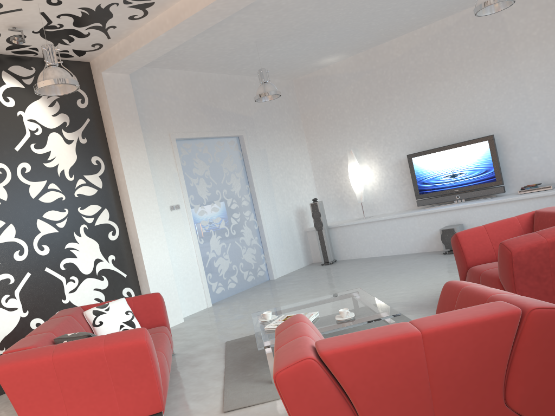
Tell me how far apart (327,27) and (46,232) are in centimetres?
449

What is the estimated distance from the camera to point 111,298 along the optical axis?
5.80m

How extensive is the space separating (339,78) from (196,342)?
557cm

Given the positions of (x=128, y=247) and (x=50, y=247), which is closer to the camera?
(x=50, y=247)

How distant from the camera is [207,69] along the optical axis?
7446mm

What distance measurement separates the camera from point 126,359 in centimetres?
305

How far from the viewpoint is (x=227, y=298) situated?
7248mm

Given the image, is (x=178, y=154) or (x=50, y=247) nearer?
(x=50, y=247)

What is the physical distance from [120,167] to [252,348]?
292cm

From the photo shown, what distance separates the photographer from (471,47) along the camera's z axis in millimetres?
7260

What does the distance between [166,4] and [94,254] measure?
2.95m

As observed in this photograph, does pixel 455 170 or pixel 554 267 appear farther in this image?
pixel 455 170

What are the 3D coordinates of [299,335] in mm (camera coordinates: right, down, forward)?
(99, 571, 2160)

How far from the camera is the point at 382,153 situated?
842cm

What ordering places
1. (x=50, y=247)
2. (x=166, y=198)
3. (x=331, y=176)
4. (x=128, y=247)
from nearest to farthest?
(x=50, y=247)
(x=128, y=247)
(x=166, y=198)
(x=331, y=176)

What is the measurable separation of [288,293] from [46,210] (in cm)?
323

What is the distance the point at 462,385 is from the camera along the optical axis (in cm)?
184

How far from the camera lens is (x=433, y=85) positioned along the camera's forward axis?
25.3ft

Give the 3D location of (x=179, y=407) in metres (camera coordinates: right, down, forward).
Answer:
(-0.71, 1.44, 3.48)

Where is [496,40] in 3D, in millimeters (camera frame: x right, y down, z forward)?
(3201, -2455, 7034)

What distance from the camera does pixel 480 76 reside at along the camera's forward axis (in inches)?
285

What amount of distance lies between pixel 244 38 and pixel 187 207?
245 centimetres

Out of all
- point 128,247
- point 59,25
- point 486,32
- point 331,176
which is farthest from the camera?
point 331,176
